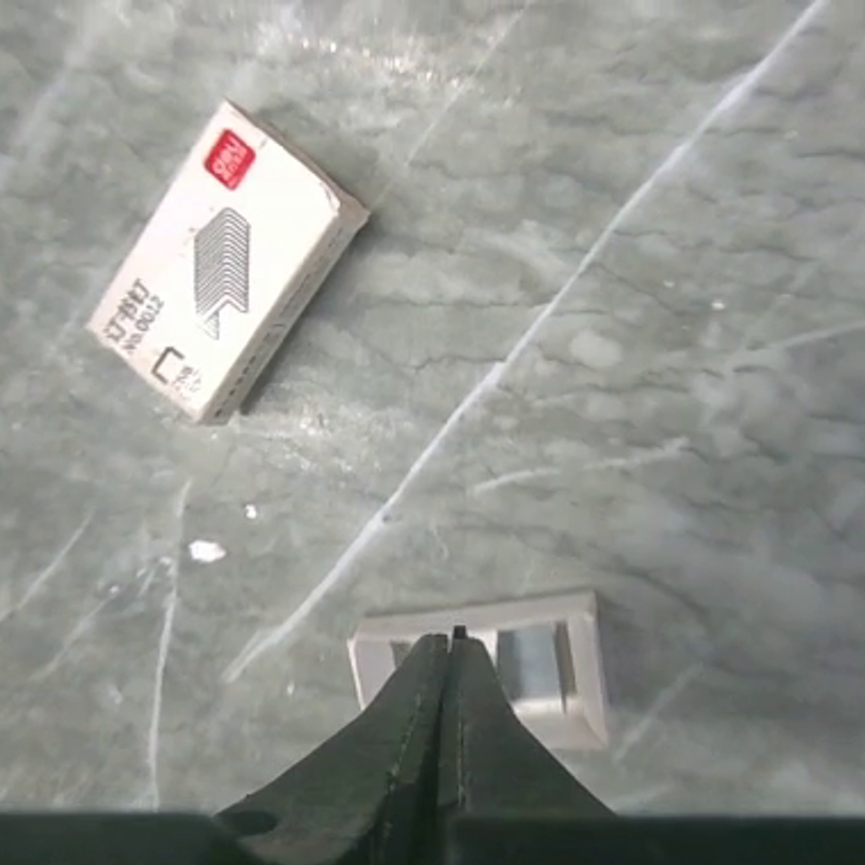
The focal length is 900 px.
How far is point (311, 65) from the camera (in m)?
0.17
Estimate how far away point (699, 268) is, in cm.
17.5
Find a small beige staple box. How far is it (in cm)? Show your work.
Location: (249, 227)
Opposite edges: (146, 378), (299, 154)
Size in the image = sqrt((299 - 146)**2 + (378 - 154)**2) = 271 px
True size ~ 5.2 cm
Distance from the camera = focal length * true size / size in the image = 900 * 5.2 / 271 = 17.3 cm
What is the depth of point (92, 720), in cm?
22.4
